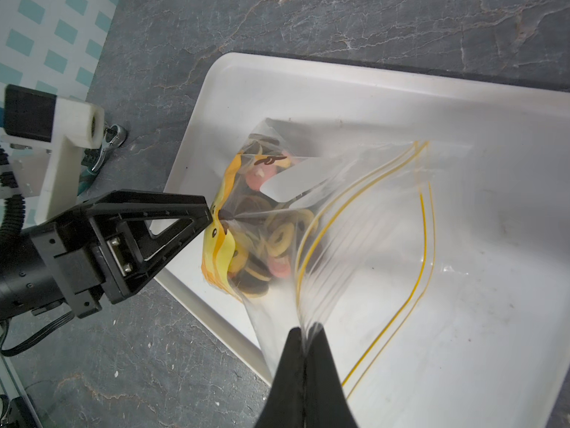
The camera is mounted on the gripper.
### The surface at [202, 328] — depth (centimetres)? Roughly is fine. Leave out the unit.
28

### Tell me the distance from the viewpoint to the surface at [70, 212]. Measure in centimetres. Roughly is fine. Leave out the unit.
18

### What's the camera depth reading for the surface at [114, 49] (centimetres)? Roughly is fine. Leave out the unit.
48

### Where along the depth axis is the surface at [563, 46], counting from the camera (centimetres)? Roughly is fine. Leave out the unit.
16

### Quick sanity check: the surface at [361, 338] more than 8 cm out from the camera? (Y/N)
Y

